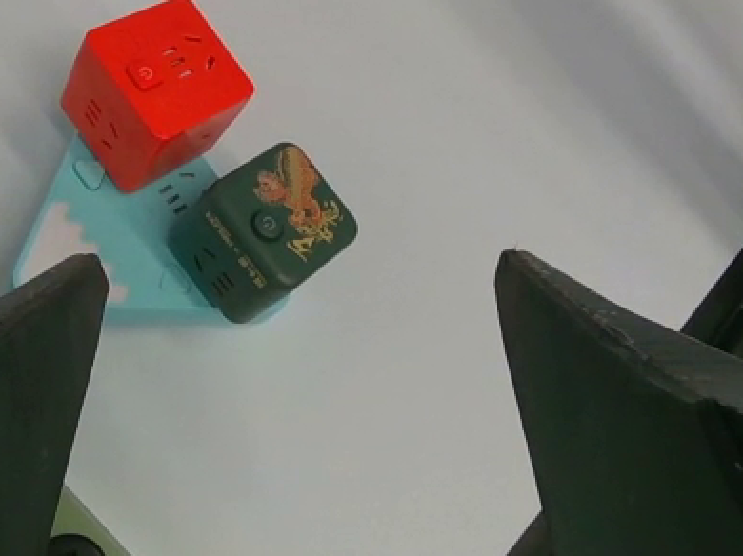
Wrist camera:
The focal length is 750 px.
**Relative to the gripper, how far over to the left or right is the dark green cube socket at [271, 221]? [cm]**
1.2 centimetres to the left, roughly.

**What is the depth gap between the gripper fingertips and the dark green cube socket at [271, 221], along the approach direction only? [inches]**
Close to 4.3 inches.

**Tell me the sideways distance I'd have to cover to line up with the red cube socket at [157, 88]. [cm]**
It's 6.2 centimetres to the left.

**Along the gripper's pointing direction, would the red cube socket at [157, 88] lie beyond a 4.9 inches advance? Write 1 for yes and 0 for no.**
1

